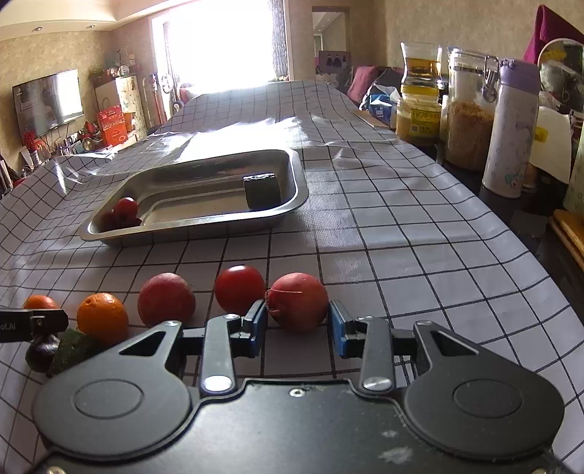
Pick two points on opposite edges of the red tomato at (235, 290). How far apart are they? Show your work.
Real span ~ 3.4 cm
Edge pixels: (219, 305), (258, 271)
Apparent span = sqrt((258 - 219)**2 + (305 - 271)**2) = 52 px
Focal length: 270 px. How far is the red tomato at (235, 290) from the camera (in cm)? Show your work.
Distance from the camera = focal length * real span / apparent span = 270 * 3.4 / 52 = 17.7 cm
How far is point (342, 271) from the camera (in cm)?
20.5
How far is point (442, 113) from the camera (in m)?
0.418
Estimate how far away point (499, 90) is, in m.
0.239
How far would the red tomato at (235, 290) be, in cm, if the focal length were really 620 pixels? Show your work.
Distance from the camera = focal length * real span / apparent span = 620 * 3.4 / 52 = 40.5 cm
